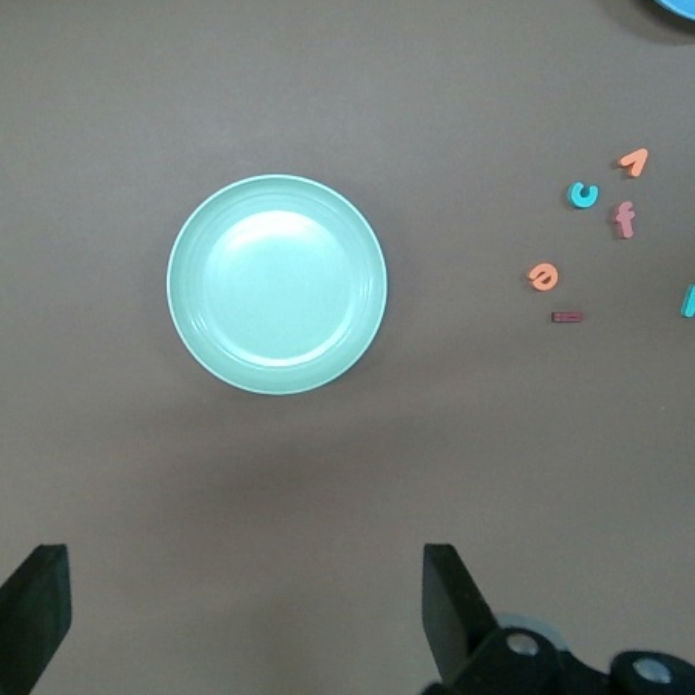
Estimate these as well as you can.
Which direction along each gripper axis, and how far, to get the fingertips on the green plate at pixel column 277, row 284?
0.1 cm right; 7.0 cm up; 40.1 cm forward.

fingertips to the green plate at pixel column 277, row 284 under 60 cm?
Yep.

